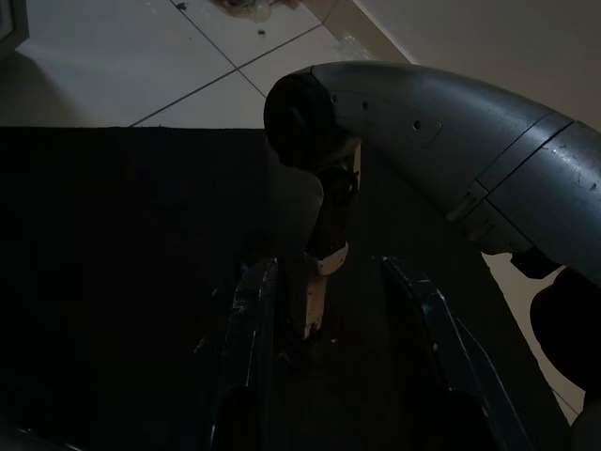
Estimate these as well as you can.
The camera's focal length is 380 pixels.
Tell me the distance from the camera to the spot at (478, 113). [m] -> 0.227
Find the distance between the spot at (447, 138) and the spot at (322, 369). [m] -> 0.429
Say the depth of the spot at (415, 44). [m] -> 0.911
